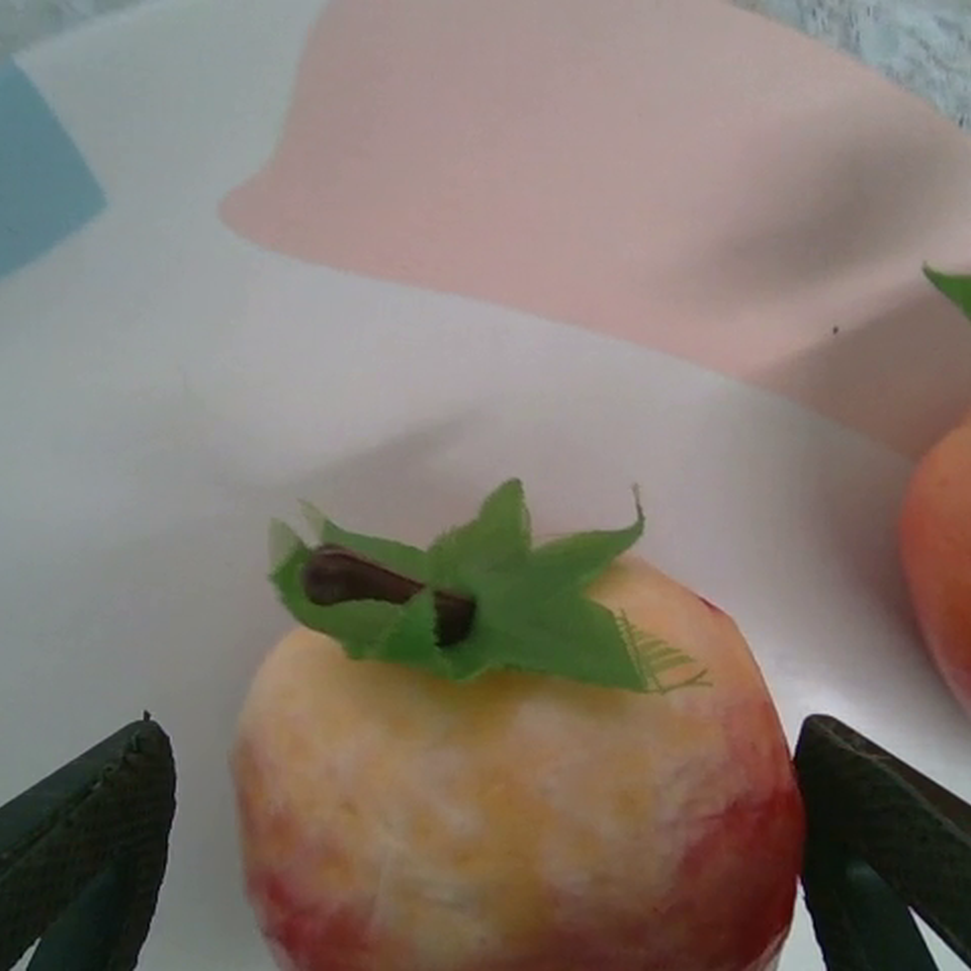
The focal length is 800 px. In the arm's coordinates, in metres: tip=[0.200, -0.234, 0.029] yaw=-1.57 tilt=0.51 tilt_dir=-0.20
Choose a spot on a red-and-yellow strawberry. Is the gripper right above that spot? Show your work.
Red-and-yellow strawberry: pixel (514, 800)
Where the gripper would land: (482, 762)
Gap right in the image ~ 0.001 m
Gap up in the image ~ 0.003 m
Image right, in the arm's axes = (cos(yaw), sin(yaw)) = (cos(-1.57), sin(-1.57)) = (0.001, -1.000)
Image up, in the arm's axes = (-sin(yaw), cos(yaw)) = (1.000, 0.001)
Move = gap right * image right + gap up * image up = 0.001 * (0.001, -1.000) + 0.003 * (1.000, 0.001) = (0.003, -0.001) m
Goal = tip + move = (0.200, -0.234) + (0.003, -0.001) = (0.203, -0.235) m
Length of the move = sqrt(0.003**2 + (-0.001)**2) = 0.003 m
Lined up (within 0.02 m)? 0.003 < 0.02, so yes
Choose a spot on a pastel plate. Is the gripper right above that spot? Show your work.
Pastel plate: pixel (130, 425)
Where the gripper would land: (482, 762)
Gap right in the image ~ -0.047 m
Gap up in the image ~ 0.043 m
Image right, in the arm's axes = (cos(yaw), sin(yaw)) = (cos(-1.57), sin(-1.57)) = (0.001, -1.000)
Image up, in the arm's axes = (-sin(yaw), cos(yaw)) = (1.000, 0.001)
Move = gap right * image right + gap up * image up = -0.047 * (0.001, -1.000) + 0.043 * (1.000, 0.001) = (0.043, 0.047) m
Goal = tip + move = (0.200, -0.234) + (0.043, 0.047) = (0.243, -0.187) m
Length of the move = sqrt(0.043**2 + 0.047**2) = 0.064 m
Lined up (within 0.02 m)? 0.064 >= 0.02, so no
